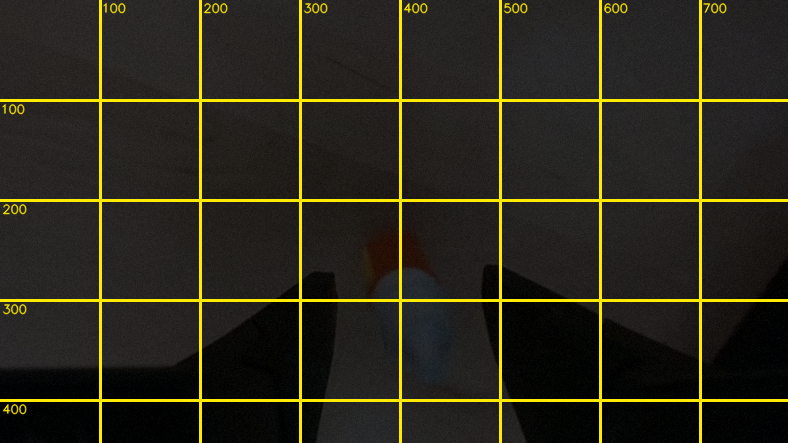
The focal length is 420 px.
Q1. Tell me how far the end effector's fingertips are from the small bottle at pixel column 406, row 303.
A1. 1.9 cm.

